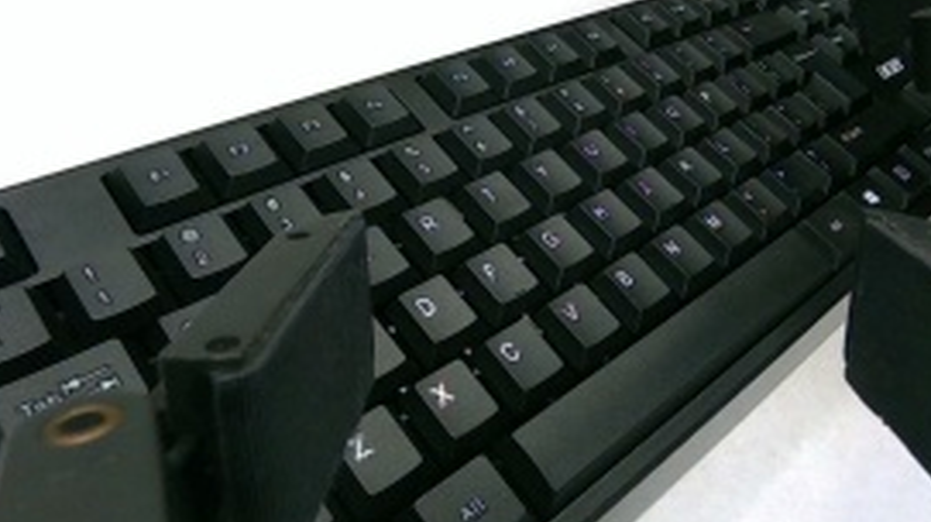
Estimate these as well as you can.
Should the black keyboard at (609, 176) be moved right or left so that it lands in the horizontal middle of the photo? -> left
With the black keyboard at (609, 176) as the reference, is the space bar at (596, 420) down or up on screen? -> down
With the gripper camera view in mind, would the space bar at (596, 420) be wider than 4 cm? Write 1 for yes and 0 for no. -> 0
